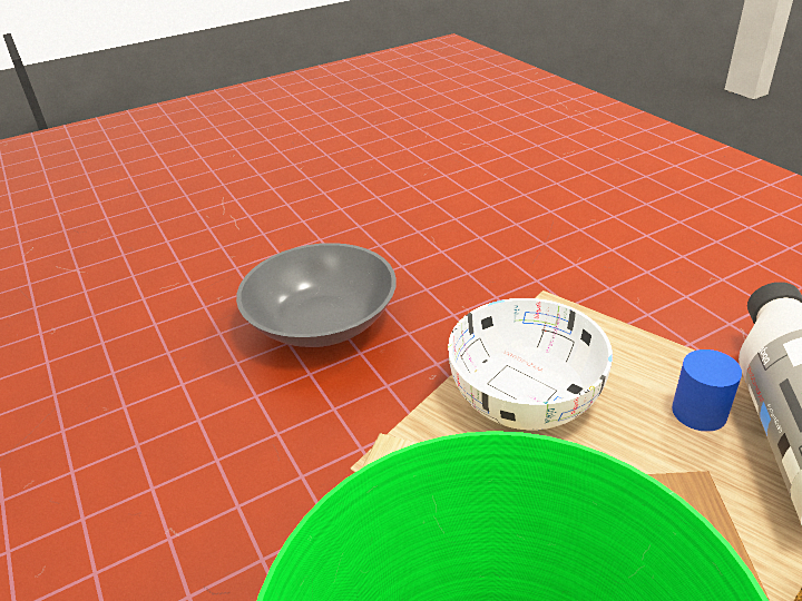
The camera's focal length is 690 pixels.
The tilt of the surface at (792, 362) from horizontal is 41 deg.
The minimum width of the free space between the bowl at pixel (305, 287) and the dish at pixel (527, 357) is 5.3 cm.
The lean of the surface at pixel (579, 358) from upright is 33 deg.
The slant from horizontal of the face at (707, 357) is 0 deg.
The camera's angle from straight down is 53 deg.
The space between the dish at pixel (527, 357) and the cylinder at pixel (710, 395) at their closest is 3.7 cm.
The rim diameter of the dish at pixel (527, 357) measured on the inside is 8.7 cm.
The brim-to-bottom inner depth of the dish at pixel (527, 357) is 3.1 cm.
